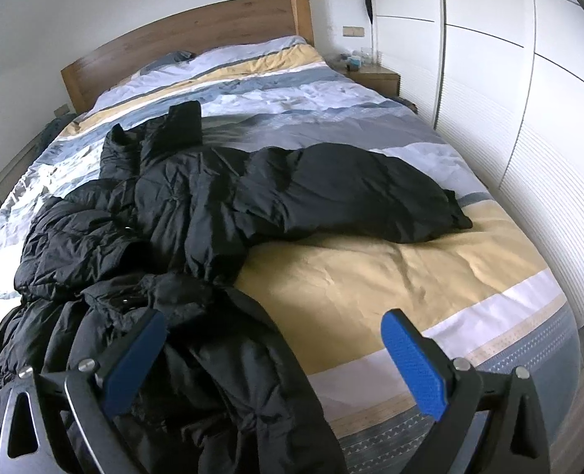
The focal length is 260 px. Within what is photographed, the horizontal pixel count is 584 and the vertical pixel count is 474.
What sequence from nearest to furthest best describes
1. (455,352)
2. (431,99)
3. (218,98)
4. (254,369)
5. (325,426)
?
(325,426), (254,369), (455,352), (218,98), (431,99)

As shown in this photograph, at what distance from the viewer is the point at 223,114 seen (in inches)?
27.56

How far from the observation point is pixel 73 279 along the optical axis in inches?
9.14

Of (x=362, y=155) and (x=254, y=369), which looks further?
(x=362, y=155)

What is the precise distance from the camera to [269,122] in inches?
23.81

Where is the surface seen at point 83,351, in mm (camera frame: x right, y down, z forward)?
(-199, 113, 166)

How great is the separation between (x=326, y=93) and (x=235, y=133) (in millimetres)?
379

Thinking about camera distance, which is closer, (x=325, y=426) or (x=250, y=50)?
(x=325, y=426)

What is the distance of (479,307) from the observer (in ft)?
0.806

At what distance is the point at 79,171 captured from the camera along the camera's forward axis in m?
0.624

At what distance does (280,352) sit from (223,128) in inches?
24.01

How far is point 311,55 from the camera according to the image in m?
1.110

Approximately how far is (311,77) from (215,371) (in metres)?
1.121

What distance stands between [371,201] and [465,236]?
161 millimetres

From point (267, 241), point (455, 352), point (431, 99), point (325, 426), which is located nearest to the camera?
point (325, 426)

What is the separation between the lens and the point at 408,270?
0.296 m

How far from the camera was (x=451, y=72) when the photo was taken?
0.919 m

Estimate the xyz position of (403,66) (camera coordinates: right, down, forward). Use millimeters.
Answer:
(750, -1106, 1276)

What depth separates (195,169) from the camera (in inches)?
15.64

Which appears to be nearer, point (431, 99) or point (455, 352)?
point (455, 352)

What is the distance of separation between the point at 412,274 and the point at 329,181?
0.159m

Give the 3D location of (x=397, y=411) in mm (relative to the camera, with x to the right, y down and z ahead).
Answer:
(104, 167, 188)

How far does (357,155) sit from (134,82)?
5.166 ft
